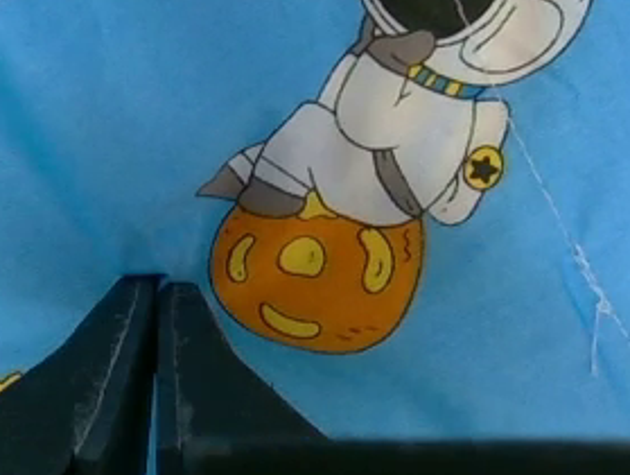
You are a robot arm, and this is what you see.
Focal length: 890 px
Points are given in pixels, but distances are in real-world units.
The spot at pixel <46, 448> and the spot at pixel <394, 71> are 8.2 centimeters apart.
Out of the spot at pixel <46, 448> and the spot at pixel <197, 306>, closest to the camera is the spot at pixel <46, 448>.
From the viewpoint of this photo, the spot at pixel <247, 342> is 14.9 centimeters away.
Of the spot at pixel <628, 376> and the spot at pixel <394, 71>, the one with the larger depth is the spot at pixel <628, 376>.
The estimated depth of the spot at pixel <175, 227> from the camera is 14.0 centimeters.
